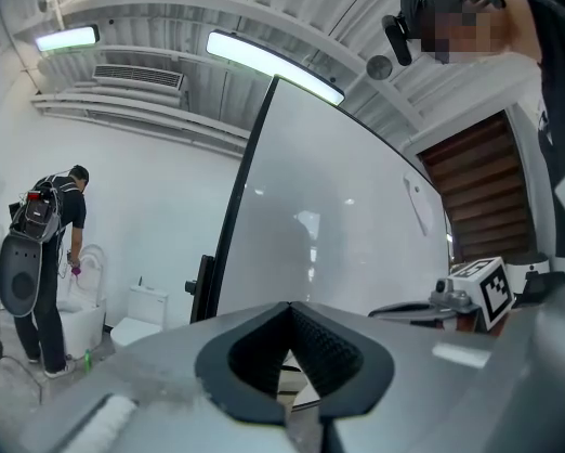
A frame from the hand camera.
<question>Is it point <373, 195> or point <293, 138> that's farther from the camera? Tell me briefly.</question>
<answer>Ranking point <373, 195> and point <293, 138> by depth, the farther comes out as point <373, 195>.</answer>
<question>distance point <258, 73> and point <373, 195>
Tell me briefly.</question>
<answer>Taking depth into account, point <258, 73> and point <373, 195> are 53.9 inches apart.</answer>
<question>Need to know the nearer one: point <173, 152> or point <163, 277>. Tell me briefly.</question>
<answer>Depth-wise, of point <173, 152> and point <163, 277>, the nearer is point <163, 277>.</answer>
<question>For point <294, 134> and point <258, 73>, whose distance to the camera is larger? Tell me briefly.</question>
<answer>Comparing how far point <294, 134> and point <258, 73> are from the camera, the farther is point <258, 73>.</answer>
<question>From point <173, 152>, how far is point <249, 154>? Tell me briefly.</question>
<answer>A straight line from point <173, 152> to point <249, 154> would be 86.3 inches long.</answer>
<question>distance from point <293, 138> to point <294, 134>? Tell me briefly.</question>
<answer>Straight-line distance, point <293, 138> to point <294, 134>: 0.5 inches.</answer>
